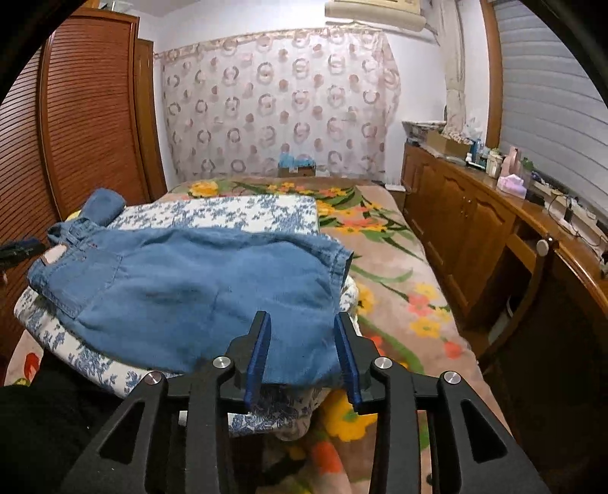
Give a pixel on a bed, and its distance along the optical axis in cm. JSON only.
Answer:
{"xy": [395, 266], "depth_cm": 71.1}

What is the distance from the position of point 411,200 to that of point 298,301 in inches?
77.29

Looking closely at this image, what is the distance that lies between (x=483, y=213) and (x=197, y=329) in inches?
49.59

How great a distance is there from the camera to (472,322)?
997 mm

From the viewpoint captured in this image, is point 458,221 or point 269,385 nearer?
point 269,385

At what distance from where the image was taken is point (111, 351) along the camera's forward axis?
0.18 m

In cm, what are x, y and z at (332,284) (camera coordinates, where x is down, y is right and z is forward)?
(2.8, 3.5, 26.6)

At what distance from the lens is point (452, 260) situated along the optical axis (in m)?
1.21

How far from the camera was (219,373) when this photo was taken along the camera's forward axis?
6.8 centimetres

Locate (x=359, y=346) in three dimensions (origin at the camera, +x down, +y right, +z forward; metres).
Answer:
(0.034, 0.023, 0.087)

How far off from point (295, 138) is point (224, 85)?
0.85m

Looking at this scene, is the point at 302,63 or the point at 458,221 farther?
the point at 302,63

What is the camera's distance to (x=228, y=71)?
151.5cm

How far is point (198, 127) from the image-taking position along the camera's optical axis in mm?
1820

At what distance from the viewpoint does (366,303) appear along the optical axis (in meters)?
0.58

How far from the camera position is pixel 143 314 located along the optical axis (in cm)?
19.8

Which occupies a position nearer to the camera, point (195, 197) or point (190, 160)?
point (195, 197)

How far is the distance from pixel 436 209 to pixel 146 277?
1.66 m

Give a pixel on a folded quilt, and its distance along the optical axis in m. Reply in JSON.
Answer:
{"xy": [235, 212], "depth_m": 0.460}
